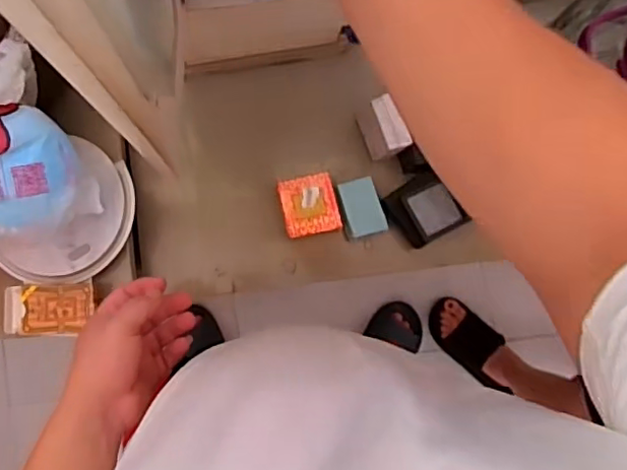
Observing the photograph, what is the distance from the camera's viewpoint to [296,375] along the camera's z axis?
1.254 feet

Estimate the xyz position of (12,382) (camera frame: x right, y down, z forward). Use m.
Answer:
(-0.732, 0.360, 1.355)

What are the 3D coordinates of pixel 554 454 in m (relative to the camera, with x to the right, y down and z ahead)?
(0.105, 0.100, 0.316)

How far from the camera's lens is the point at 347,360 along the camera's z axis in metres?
0.40

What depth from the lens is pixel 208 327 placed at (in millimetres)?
1396

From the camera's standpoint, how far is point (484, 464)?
28.2 centimetres

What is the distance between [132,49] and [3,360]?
4.119ft

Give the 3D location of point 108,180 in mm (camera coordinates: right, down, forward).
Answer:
(-249, -66, 681)

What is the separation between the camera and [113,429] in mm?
457

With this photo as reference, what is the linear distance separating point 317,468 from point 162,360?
0.958 feet

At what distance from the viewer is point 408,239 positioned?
2.803 feet

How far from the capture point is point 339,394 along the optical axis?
0.35 metres

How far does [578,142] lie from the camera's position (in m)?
0.31

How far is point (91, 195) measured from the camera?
0.61 m
